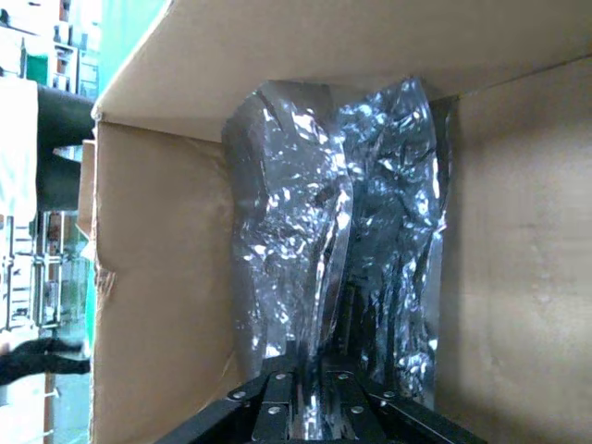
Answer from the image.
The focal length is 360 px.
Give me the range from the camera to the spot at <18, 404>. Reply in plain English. The depth of the spot at <18, 404> is 670.9 centimetres.
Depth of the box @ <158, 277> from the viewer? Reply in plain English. Relative to the camera, the box @ <158, 277> sits at a depth of 26.1 centimetres.
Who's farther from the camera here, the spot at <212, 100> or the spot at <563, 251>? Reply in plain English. Seen from the camera, of the spot at <212, 100> and the spot at <563, 251> the further one is the spot at <212, 100>.
